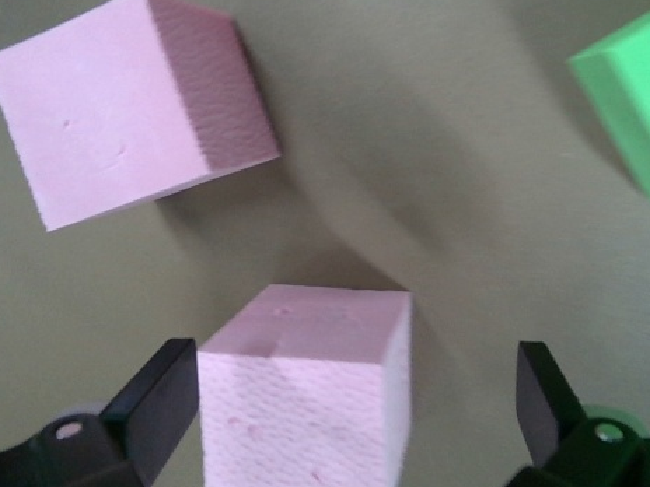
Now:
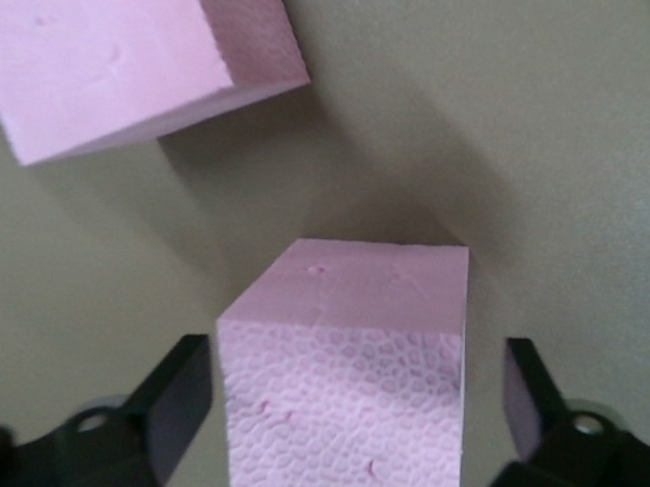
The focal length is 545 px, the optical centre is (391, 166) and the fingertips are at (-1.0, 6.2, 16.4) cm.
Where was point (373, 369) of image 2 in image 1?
[316, 392]
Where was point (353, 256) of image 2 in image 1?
[312, 300]
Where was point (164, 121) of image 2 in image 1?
[160, 194]
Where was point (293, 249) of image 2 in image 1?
[264, 294]
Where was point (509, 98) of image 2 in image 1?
[439, 171]
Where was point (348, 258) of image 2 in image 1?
[307, 301]
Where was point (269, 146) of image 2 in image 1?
[248, 206]
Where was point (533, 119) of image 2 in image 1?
[459, 188]
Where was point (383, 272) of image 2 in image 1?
[334, 313]
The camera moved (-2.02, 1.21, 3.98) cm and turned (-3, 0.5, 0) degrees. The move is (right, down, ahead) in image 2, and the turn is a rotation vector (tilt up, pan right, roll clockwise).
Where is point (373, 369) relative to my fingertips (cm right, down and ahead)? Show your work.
In image 1: (316, 392)
Lens distortion: small
Corrected for the turn = (316, 392) rotated by (3, -0.5, 0) degrees = (313, 359)
Disparity in x = 313 - 373 = -60 px
Pixels from centre = 313 - 391 = -78 px
Depth = (focal length × move right - pixels from centre × move ahead) / disparity = (545 × (-2.02) - (-78) × 3.98) / (-60) = (-1100.9 - (-310.44)) / (-60) = -790.46 / (-60) = 13.2 cm
Right of the camera = (x - centre x) × depth / focal length = (373 - 391) × 13.2 / 545 = -0.4 cm
Down from the camera = (y - centre y) × depth / focal length = (369 - 166) × 13.2 / 545 = 4.9 cm
From the fingertips = (right, down, depth) - fingertips = (-0.4, 4.9, 13.2) - (-1.0, 6.2, 16.4) = (0.6, -1.3, -3.2) cm
Would the fingertips close on that exact spot? maybe
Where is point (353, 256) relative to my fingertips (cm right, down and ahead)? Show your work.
In image 1: (312, 300)
Lens distortion: small
Corrected for the turn = (312, 300) rotated by (3, -0.5, 0) degrees = (308, 270)
Disparity in x = 308 - 353 = -45 px
Pixels from centre = 308 - 391 = -83 px
Depth = (focal length × move right - pixels from centre × move ahead) / disparity = (545 × (-2.02) - (-83) × 3.98) / (-45) = (-1100.9 - (-330.34)) / (-45) = -770.56 / (-45) = 17.1 cm
Right of the camera = (x - centre x) × depth / focal length = (353 - 391) × 17.1 / 545 = -1.2 cm
Down from the camera = (y - centre y) × depth / focal length = (256 - 166) × 17.1 / 545 = 2.8 cm
From the fingertips = (right, down, depth) - fingertips = (-1.2, 2.8, 17.1) - (-1.0, 6.2, 16.4) = (-0.2, -3.4, 0.7) cm
Would the fingertips close on that exact spot? no
